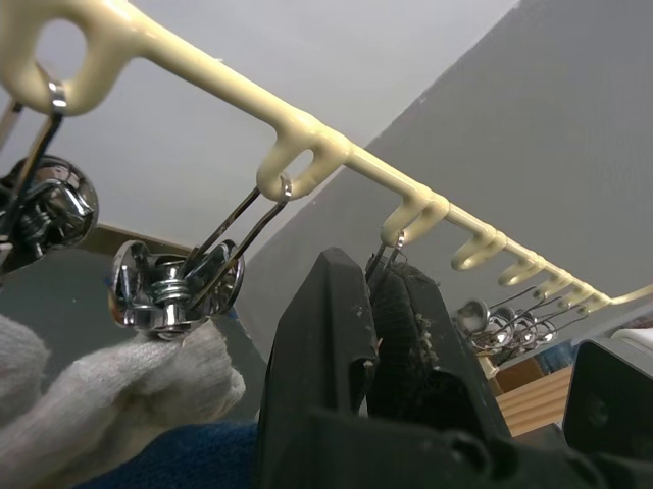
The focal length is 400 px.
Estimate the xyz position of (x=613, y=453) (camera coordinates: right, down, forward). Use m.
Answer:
(0.090, 0.066, 0.124)

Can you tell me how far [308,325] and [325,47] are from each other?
2.291 feet

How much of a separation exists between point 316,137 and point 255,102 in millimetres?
15

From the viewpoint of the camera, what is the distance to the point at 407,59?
763 millimetres

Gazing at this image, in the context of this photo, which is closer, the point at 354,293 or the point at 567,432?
the point at 354,293

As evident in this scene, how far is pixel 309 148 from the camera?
90 mm

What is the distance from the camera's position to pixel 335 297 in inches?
2.78

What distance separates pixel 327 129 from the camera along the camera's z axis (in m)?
0.09

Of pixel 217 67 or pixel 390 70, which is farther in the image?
pixel 390 70

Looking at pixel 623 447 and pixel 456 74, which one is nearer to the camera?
pixel 623 447

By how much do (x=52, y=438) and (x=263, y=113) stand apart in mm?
90

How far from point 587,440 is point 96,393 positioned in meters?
0.15

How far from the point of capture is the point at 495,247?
0.14 metres

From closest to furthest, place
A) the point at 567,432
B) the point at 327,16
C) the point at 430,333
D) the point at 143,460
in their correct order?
the point at 430,333 → the point at 143,460 → the point at 567,432 → the point at 327,16

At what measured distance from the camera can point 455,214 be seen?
0.12 m

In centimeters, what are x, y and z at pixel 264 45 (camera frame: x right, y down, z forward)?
(-9.6, -30.9, 62.4)

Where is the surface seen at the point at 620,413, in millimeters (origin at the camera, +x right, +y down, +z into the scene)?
(90, 52, 122)

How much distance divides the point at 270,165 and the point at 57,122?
45mm

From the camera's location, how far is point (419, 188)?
4.10 inches

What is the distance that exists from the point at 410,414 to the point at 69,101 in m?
0.08

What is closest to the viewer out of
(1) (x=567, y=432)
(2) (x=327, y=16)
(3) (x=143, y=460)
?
(3) (x=143, y=460)

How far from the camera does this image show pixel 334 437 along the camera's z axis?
0.05 meters

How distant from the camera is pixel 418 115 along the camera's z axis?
0.84 meters
